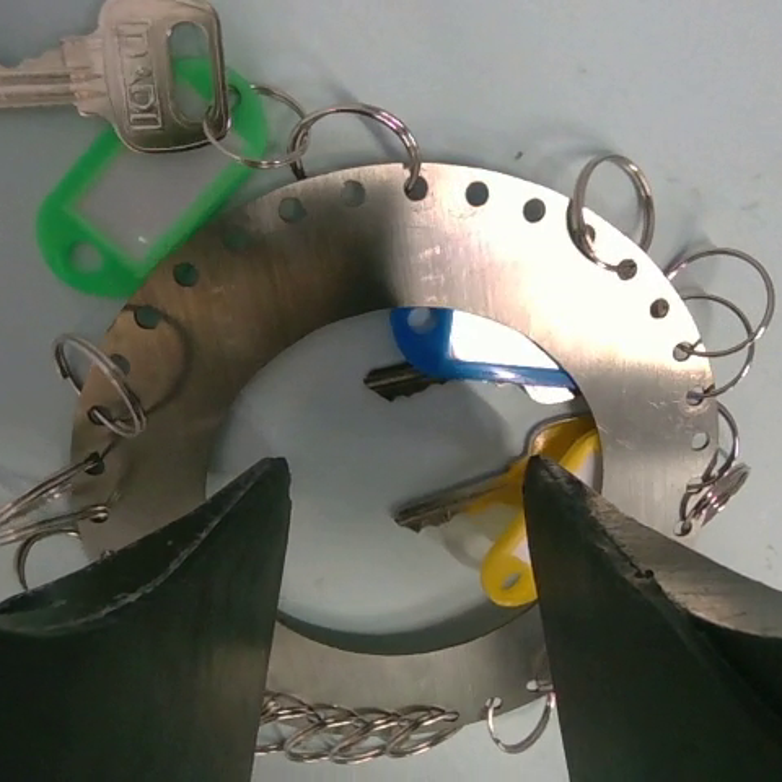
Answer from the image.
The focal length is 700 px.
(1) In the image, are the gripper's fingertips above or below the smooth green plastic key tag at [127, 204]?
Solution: below
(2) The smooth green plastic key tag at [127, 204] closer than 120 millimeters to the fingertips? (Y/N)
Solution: Y
